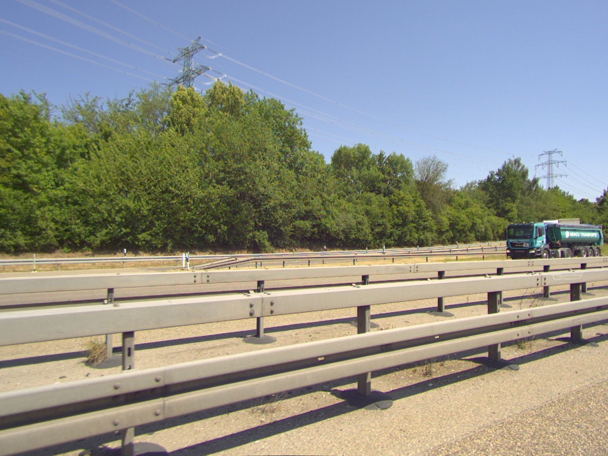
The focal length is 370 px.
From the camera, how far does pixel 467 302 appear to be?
8657 mm

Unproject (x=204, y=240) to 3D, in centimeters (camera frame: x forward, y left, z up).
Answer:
(3568, 956, -115)

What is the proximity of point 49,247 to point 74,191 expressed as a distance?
15.1ft

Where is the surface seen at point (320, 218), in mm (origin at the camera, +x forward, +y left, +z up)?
(43314, -1949, 1084)

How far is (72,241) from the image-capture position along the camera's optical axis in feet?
95.1

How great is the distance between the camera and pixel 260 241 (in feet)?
126

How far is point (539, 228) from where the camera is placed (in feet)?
99.0

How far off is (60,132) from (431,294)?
34.2m

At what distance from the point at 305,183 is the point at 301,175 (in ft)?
4.66

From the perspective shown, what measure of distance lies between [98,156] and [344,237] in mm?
28760

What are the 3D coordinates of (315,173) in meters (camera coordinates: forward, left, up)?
(45.98, -1.40, 6.42)

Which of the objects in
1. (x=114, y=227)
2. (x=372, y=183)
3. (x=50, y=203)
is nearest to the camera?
(x=50, y=203)

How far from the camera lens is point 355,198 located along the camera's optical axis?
52398mm

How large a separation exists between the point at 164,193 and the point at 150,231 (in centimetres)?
337

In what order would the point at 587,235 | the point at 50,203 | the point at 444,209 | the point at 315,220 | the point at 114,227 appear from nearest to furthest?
the point at 50,203 → the point at 114,227 → the point at 587,235 → the point at 315,220 → the point at 444,209

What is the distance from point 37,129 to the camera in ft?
96.8

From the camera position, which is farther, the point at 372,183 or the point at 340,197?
the point at 372,183

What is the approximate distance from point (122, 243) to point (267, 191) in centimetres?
1516

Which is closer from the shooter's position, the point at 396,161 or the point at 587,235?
the point at 587,235

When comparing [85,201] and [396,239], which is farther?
[396,239]

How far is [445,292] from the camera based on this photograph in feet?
13.1

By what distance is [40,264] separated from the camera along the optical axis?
25.5 m

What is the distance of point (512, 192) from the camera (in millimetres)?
81493
